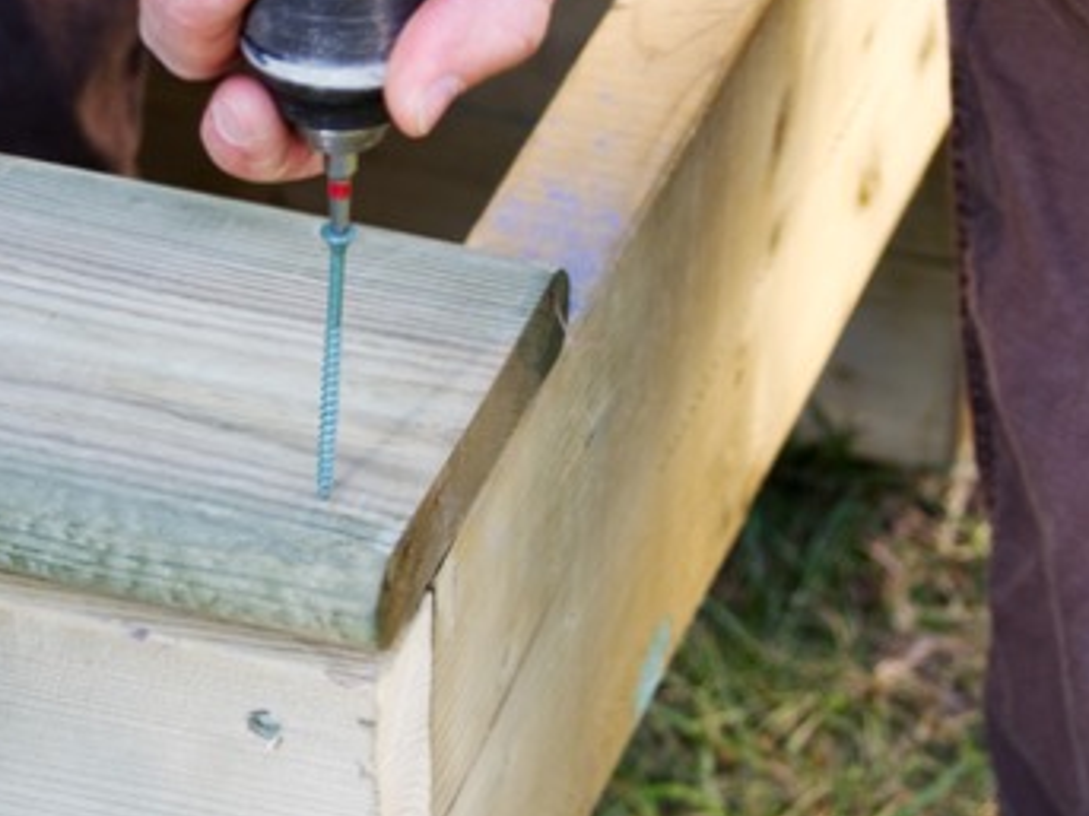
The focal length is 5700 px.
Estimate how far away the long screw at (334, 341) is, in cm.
109.8
